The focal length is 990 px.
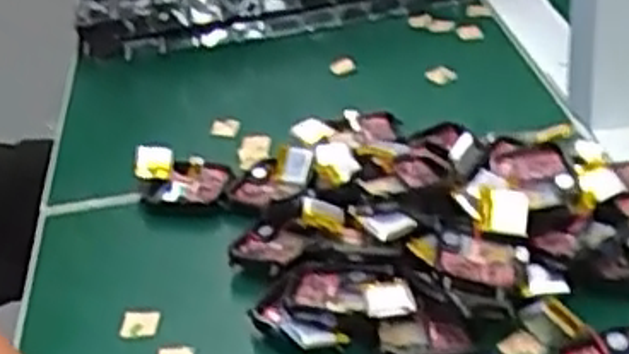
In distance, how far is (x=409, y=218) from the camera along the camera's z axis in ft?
1.432

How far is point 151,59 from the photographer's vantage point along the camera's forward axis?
0.699 metres

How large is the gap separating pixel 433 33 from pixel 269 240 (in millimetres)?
275

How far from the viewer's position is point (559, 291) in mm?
414

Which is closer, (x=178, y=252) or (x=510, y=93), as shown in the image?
(x=178, y=252)

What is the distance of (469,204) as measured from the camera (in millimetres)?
442

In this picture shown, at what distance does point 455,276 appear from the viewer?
0.415 m

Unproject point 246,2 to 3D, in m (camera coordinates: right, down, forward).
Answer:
(-0.048, -0.123, 0.697)

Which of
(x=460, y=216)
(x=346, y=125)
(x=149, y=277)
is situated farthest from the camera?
(x=346, y=125)

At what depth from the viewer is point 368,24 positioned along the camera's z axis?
709 mm

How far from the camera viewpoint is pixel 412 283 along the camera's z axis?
413mm

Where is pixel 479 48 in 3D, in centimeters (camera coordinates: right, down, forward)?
(11.3, -8.8, 67.1)

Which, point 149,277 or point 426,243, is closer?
point 426,243

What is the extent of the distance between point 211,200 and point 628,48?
0.494 meters

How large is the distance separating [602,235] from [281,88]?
29.2 centimetres

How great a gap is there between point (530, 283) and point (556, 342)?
29 millimetres

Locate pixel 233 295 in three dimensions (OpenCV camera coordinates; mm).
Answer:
(-38, 55, 464)

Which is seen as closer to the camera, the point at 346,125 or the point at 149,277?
the point at 149,277

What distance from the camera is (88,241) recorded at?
520 mm

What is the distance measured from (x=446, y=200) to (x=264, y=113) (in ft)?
0.622

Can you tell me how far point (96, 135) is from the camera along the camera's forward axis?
2.251ft

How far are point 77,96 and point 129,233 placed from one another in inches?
8.38

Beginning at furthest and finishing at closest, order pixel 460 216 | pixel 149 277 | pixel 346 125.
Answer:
pixel 346 125 > pixel 149 277 > pixel 460 216
